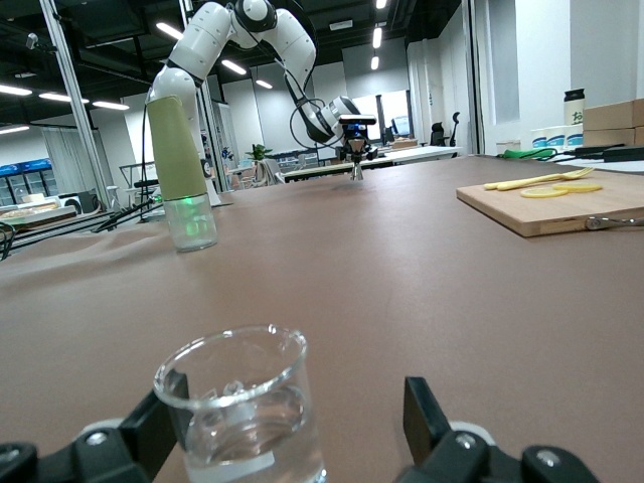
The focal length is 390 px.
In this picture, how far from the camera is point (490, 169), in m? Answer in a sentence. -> Point (490, 169) lies at roughly 1.091 m from the camera.
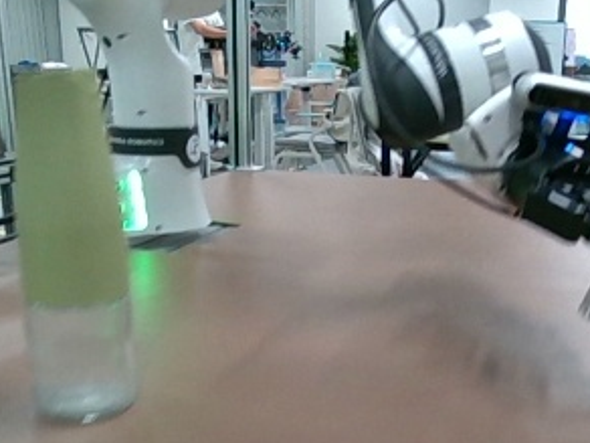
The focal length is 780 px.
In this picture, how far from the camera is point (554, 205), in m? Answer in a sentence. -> Point (554, 205) lies at roughly 0.573 m from the camera.
